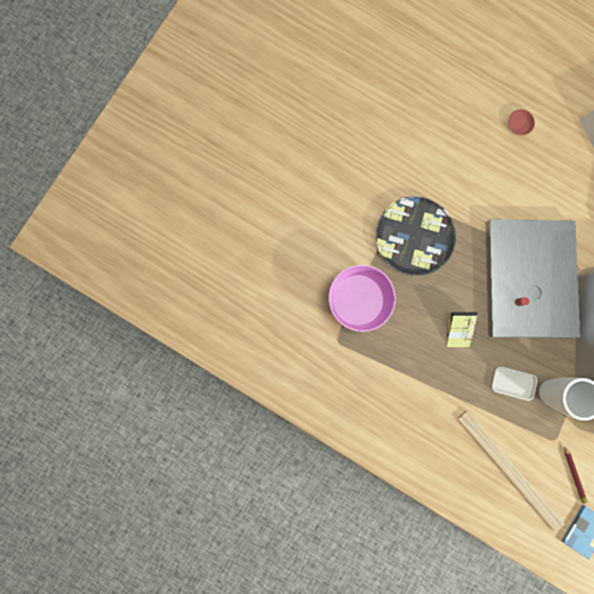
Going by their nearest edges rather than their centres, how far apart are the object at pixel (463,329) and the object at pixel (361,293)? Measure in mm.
106
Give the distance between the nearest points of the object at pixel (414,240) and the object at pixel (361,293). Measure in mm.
33
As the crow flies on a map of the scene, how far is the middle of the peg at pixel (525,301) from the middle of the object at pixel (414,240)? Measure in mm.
216
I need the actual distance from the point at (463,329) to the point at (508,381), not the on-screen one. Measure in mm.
129
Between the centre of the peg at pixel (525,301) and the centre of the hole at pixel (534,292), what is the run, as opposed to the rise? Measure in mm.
33
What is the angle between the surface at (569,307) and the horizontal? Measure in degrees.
0
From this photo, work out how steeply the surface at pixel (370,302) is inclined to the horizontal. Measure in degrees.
0
